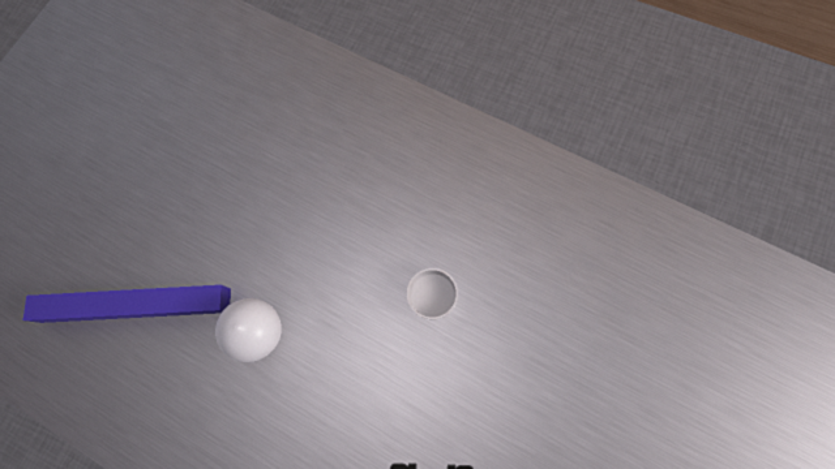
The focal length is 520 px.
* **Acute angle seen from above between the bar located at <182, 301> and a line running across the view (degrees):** 3
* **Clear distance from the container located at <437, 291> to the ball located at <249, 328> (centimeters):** 8.2
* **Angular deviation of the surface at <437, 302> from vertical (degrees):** 90
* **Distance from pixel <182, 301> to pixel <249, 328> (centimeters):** 6.3
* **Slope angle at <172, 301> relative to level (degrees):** 0
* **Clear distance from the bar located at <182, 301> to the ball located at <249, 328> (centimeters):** 0.6
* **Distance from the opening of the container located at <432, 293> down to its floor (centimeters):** 1.0
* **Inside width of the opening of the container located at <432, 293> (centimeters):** 3.1
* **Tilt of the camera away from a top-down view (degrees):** 15
